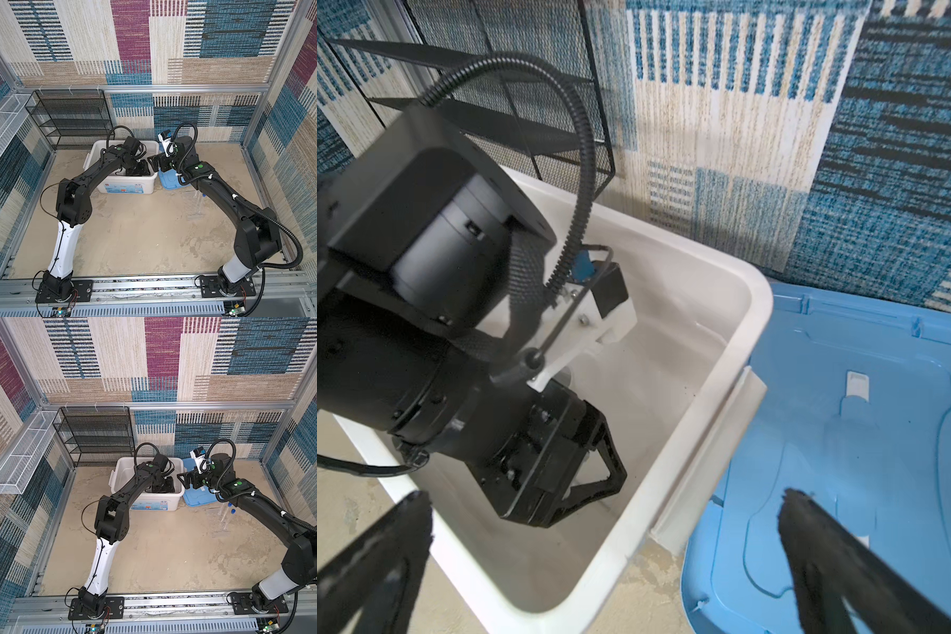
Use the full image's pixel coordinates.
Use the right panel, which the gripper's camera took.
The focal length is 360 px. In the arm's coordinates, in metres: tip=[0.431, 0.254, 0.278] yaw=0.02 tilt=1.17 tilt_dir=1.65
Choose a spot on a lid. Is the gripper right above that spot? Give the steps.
Lid: pixel (927, 466)
Going straight down, the gripper lands at: (632, 563)
Offset right in the image ≈ 0.243 m
Offset up in the image ≈ 0.075 m
Image right, in the arm's axes = (cos(yaw), sin(yaw)) = (cos(0.02), sin(0.02)) = (1.000, 0.020)
Image up, in the arm's axes = (-sin(yaw), cos(yaw)) = (-0.020, 1.000)
Move = offset right * image right + offset up * image up = 0.243 * (1.000, 0.020) + 0.075 * (-0.020, 1.000) = (0.241, 0.080) m
Goal = tip + move = (0.431, 0.254) + (0.241, 0.080) = (0.672, 0.334) m
Distance to move = sqrt(0.241^2 + 0.080^2) = 0.254 m
Lined up (within 0.02 m)? 0.254 >= 0.02, so no
